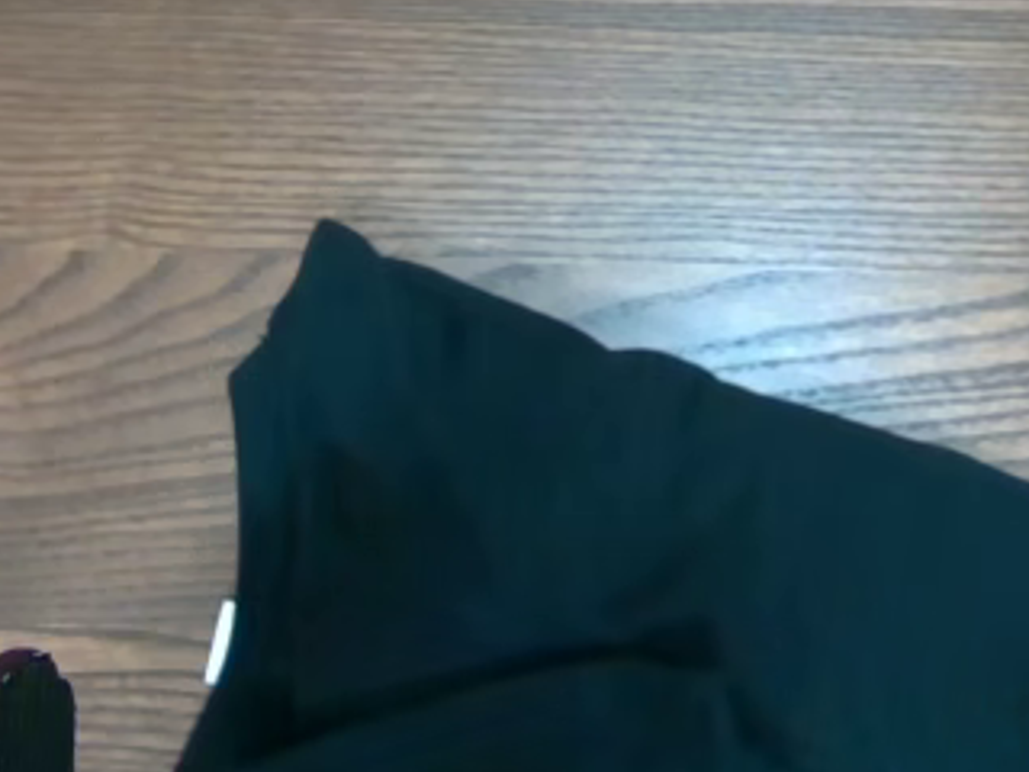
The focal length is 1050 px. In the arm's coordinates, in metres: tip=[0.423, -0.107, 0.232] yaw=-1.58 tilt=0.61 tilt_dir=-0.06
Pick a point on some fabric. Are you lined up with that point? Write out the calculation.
Fabric: pixel (673, 641)
Spot straight below the gripper: (540, 569)
Error right in the picture ≈ 0.042 m
Error up in the picture ≈ -0.023 m
Picture right, in the arm's axes = (cos(yaw), sin(yaw)) = (cos(-1.58), sin(-1.58)) = (-0.009, -1.000)
Picture up, in the arm's axes = (-sin(yaw), cos(yaw)) = (1.000, -0.009)
Move = error right * picture right + error up * picture up = 0.042 * (-0.009, -1.000) + (-0.023) * (1.000, -0.009) = (-0.023, -0.042) m
New position = tip + move = (0.423, -0.107) + (-0.023, -0.042) = (0.400, -0.149) m
Distance to move = sqrt((-0.023)^2 + (-0.042)^2) = 0.048 m
Lined up (within 0.02 m)? 0.048 >= 0.02, so no
